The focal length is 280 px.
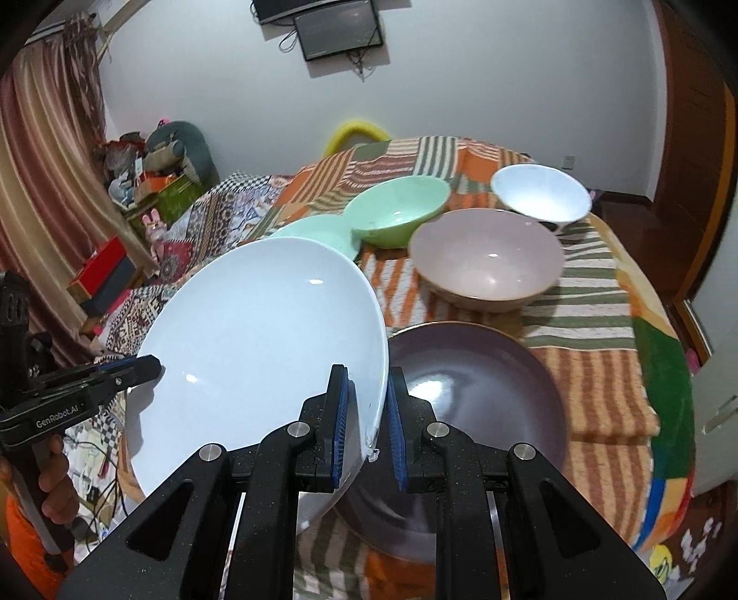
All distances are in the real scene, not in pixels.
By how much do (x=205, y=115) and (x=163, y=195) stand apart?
562 mm

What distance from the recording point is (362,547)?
155 mm

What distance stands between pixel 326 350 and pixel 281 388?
0.107 feet

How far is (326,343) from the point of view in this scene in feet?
0.47

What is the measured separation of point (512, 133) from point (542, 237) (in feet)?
4.74

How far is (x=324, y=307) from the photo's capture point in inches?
6.00

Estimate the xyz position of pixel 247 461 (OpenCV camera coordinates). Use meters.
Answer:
(-0.032, 0.043, 0.068)

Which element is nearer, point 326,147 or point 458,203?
point 458,203

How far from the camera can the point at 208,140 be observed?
4.448 feet

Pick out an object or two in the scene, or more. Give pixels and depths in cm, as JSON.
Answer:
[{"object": "dark purple plate", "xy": [480, 406], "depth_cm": 19.5}, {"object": "white bowl", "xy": [542, 196], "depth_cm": 33.9}, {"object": "green bowl", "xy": [397, 210], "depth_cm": 39.1}, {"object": "pink bowl", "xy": [487, 263], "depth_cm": 28.9}]

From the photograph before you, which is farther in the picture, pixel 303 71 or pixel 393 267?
pixel 303 71

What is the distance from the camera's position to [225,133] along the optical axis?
133.2 centimetres

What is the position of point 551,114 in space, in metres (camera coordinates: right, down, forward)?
(1.055, -1.063, 1.036)

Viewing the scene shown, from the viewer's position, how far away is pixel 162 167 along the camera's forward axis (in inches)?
49.91

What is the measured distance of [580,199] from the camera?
279 mm

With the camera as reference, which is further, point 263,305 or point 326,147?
point 326,147

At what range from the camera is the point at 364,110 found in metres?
1.23

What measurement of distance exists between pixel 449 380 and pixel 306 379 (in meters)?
0.12
